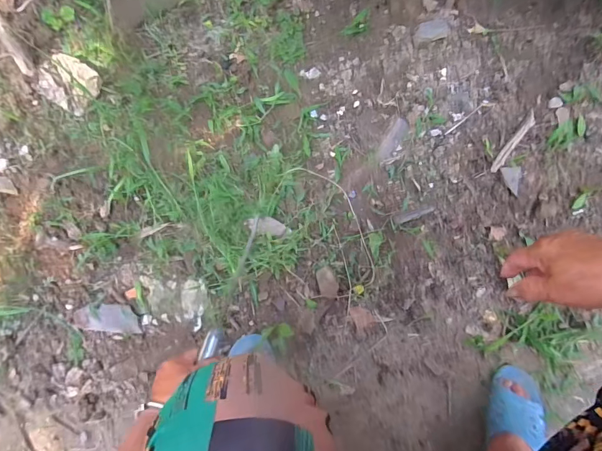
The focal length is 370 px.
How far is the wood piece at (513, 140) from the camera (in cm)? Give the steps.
Opposite edges: (534, 114), (490, 172)
Actual size ≈ 13.1 cm
Size in the image = √((534 - 490)² + (172 - 114)²) = 73 px
Distance from the camera = focal length · actual size / size in the image = 370 · 13.1 / 73 = 66.4 cm
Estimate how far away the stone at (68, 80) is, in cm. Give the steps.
Opposite edges: (41, 64), (96, 97)
Actual size ≈ 12.9 cm
Size in the image = √((96 - 41)² + (97 - 64)²) = 64 px
Distance from the camera = focal length · actual size / size in the image = 370 · 12.9 / 64 = 74.6 cm
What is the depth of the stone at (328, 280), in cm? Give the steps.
Opposite edges: (323, 266), (332, 298)
Actual size ≈ 5.9 cm
Size in the image = √((332 - 323)² + (298 - 266)²) = 33 px
Distance from the camera = focal length · actual size / size in the image = 370 · 5.9 / 33 = 66.2 cm
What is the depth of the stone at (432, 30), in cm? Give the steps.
Opposite edges: (413, 35), (450, 26)
Actual size ≈ 7.2 cm
Size in the image = √((450 - 413)² + (35 - 26)²) = 38 px
Distance from the camera = focal length · actual size / size in the image = 370 · 7.2 / 38 = 70.1 cm
